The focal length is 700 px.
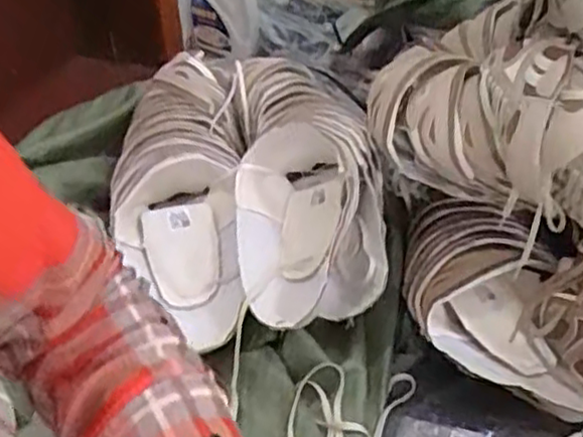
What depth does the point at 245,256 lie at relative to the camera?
768mm

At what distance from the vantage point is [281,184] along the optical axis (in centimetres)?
84.3

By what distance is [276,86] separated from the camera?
95.4cm

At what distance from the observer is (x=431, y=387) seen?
0.82 m

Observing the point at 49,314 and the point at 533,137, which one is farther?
the point at 533,137

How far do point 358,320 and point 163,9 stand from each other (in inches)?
40.27

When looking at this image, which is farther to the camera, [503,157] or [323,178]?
[323,178]

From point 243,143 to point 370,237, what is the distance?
1.010 feet

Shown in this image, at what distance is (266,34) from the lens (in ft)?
5.16

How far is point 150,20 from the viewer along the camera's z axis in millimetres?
1503

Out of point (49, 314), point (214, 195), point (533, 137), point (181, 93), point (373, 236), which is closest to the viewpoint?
point (49, 314)

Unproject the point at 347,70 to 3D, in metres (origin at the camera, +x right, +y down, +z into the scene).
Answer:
(0.122, -0.320, 1.507)

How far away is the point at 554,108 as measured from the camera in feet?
2.08

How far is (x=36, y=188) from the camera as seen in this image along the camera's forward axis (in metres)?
0.28

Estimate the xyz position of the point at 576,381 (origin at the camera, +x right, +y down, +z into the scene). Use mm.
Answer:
(298, 170, 717)

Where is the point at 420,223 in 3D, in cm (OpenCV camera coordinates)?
(16.7, 0.6, 89.5)

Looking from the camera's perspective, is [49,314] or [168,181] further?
[168,181]

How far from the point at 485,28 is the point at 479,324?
0.39 metres

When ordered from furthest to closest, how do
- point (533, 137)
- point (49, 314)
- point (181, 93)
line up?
point (181, 93) → point (533, 137) → point (49, 314)

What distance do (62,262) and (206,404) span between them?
8.7 cm

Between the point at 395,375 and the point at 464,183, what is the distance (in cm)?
23.6

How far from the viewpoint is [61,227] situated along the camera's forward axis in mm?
300

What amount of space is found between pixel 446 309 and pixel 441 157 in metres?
0.17
